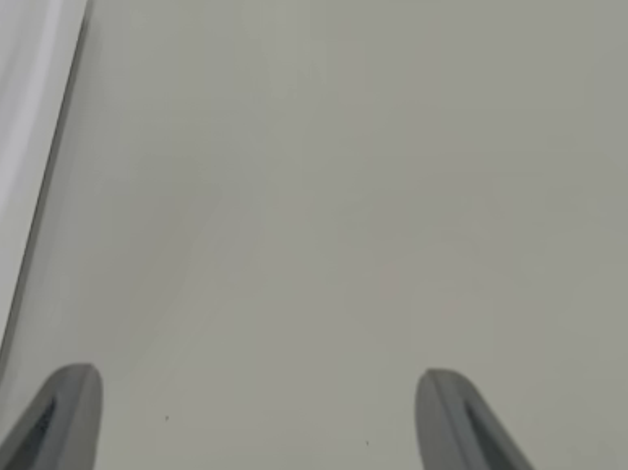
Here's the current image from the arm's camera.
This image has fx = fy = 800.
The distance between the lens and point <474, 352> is 43 cm.
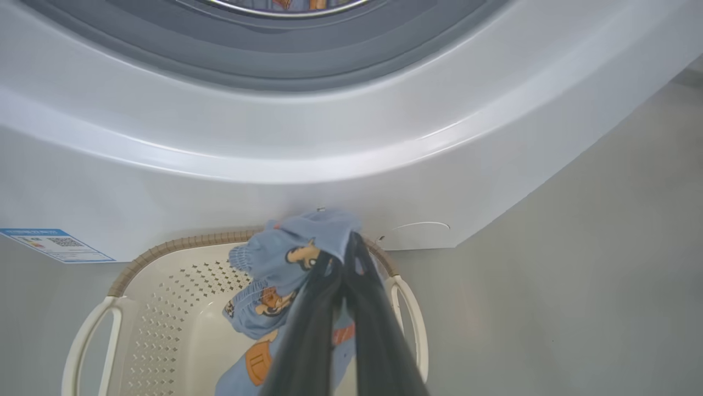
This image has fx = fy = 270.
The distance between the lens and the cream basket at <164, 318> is 31 cm.
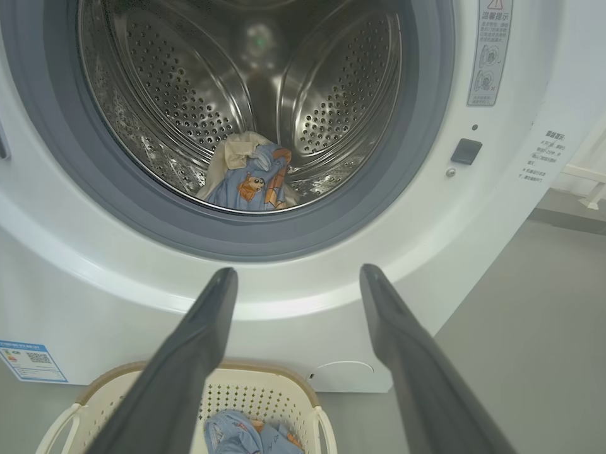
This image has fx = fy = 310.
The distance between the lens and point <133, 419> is 6 cm.
